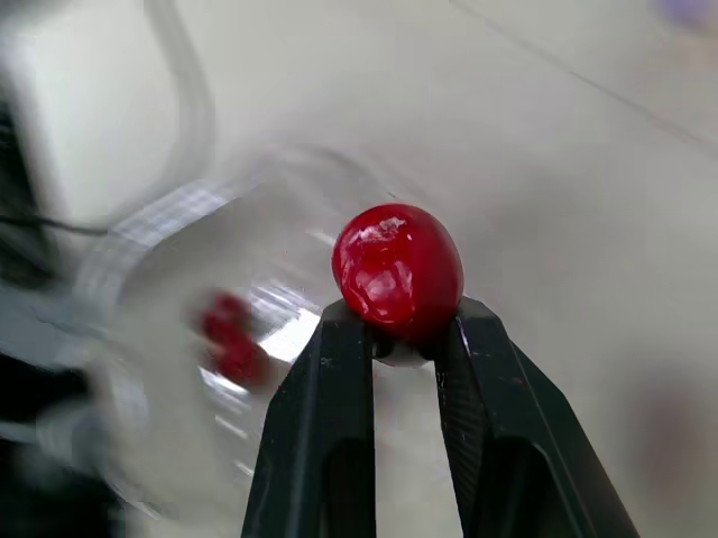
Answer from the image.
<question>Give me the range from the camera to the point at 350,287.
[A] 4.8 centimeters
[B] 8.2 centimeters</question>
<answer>B</answer>
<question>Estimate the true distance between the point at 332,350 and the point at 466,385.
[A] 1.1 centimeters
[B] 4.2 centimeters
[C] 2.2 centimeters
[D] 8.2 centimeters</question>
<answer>C</answer>
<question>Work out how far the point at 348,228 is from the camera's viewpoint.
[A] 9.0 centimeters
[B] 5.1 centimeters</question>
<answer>A</answer>
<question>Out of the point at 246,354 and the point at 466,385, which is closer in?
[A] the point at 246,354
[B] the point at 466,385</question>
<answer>B</answer>
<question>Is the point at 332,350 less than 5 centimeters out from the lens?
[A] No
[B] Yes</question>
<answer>A</answer>
